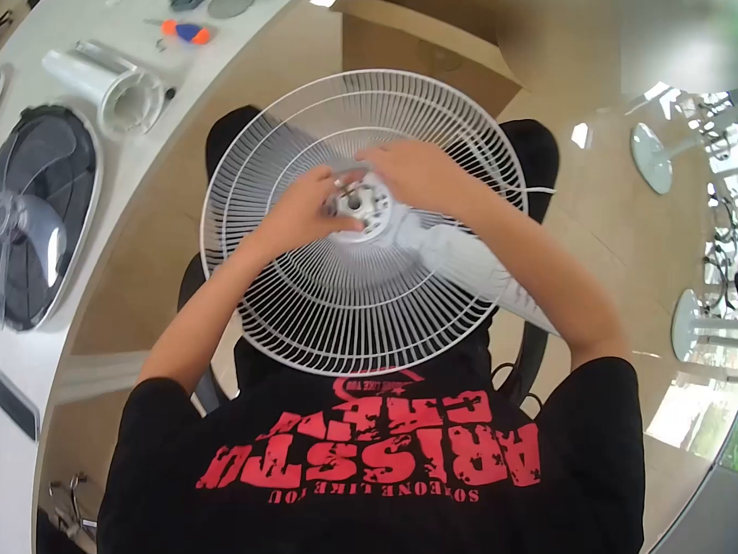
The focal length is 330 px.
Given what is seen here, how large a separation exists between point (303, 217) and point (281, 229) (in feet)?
0.099

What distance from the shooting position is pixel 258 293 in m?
0.436

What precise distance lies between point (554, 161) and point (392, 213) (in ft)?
1.025

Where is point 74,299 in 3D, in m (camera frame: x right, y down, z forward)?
(-0.416, 0.038, 0.336)

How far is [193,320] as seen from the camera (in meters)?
0.313

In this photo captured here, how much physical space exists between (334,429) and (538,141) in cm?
51.2

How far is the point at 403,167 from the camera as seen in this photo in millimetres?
365

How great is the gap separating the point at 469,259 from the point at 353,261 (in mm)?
149

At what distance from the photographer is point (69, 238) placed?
0.315 meters

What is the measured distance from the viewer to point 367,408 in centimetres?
30.3

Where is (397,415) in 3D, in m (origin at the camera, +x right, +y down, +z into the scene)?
(0.029, 0.132, 0.300)

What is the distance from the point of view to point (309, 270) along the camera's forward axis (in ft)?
1.454

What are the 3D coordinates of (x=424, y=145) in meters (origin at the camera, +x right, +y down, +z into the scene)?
(0.070, -0.158, 0.379)

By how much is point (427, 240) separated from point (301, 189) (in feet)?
0.586

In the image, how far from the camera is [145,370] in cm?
31.2

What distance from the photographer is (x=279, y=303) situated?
431mm

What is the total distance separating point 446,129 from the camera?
451 millimetres

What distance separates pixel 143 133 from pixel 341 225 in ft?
1.058
